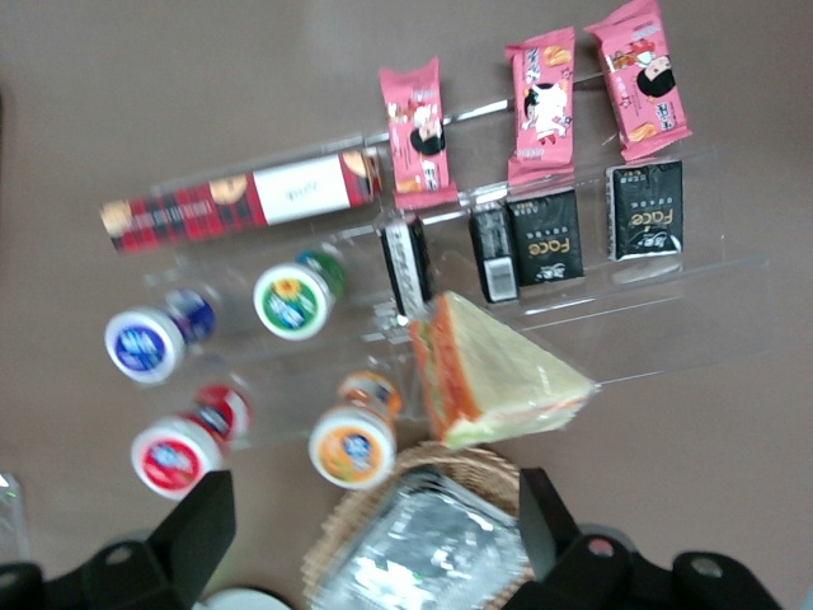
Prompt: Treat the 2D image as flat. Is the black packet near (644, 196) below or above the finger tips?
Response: above

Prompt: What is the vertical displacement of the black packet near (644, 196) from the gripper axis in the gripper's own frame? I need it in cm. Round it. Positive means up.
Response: 11

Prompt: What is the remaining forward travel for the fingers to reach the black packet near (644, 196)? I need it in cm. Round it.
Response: 24

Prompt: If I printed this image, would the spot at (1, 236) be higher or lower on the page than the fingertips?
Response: higher

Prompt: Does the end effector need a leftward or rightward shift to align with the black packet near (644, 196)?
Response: right

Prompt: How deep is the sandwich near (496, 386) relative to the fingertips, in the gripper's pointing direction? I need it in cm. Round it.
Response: 15

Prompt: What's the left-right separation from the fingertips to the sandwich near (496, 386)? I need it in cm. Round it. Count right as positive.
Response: 6

